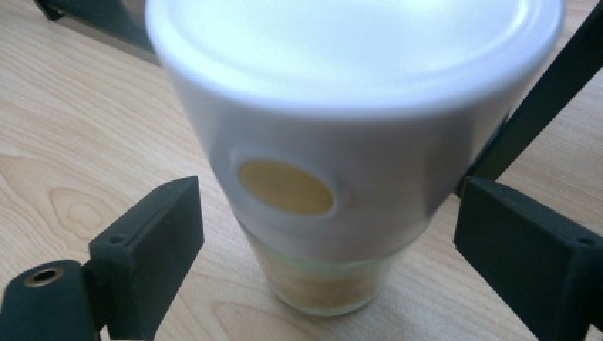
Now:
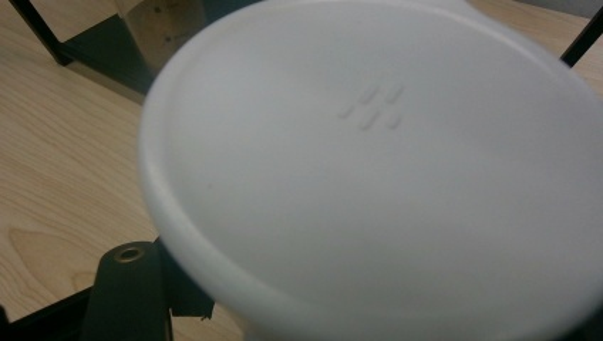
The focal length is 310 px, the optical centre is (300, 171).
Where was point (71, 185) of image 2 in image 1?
[54, 119]
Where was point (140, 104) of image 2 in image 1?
[122, 50]
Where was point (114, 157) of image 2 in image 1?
[95, 94]
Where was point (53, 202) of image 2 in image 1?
[36, 133]
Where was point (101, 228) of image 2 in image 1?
[79, 152]
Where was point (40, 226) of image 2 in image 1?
[23, 152]
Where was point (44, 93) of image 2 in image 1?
[34, 44]
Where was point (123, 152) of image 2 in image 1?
[103, 90]
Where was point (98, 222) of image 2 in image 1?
[76, 147]
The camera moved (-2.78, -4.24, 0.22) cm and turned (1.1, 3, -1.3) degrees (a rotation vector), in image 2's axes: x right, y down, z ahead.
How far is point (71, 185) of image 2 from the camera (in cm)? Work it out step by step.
In image 1: (54, 119)
Lens distortion: small
Without the rotation = (54, 119) rotated by (-1.1, -3, 1.3) degrees = (29, 117)
Parallax in y = 117 − 185 = -68 px
Pixels from centre = 117 − 171 = -54 px
Depth = (focal length × move down − pixels from centre × move ahead) / parallax = (310 × (-4.24) − (-54) × 0.22) / (-68) = (-1314.4 − (-11.88)) / (-68) = -1302.52 / (-68) = 19.2 cm
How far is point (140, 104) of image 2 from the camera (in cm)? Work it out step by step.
In image 1: (122, 50)
Lens distortion: small
Without the rotation = (122, 50) rotated by (-1.1, -3, 1.3) degrees = (104, 49)
Parallax in y = 49 − 104 = -55 px
Pixels from centre = 49 − 171 = -122 px
Depth = (focal length × move down − pixels from centre × move ahead) / parallax = (310 × (-4.24) − (-122) × 0.22) / (-55) = (-1314.4 − (-26.84)) / (-55) = -1287.56 / (-55) = 23.4 cm
